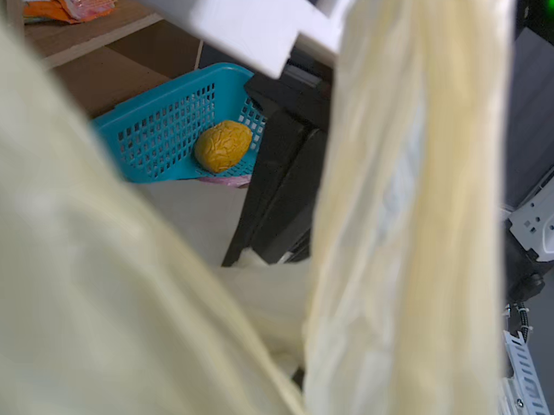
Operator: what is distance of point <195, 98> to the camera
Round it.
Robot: I'd say 20 in.
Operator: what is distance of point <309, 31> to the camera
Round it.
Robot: I'd say 4 in.
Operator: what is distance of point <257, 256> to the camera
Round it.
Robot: I'd say 6 in.
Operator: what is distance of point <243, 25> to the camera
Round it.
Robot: I'd say 3 in.
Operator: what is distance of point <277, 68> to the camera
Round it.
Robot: I'd say 4 in.
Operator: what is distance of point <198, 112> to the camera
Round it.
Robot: I'd say 20 in.
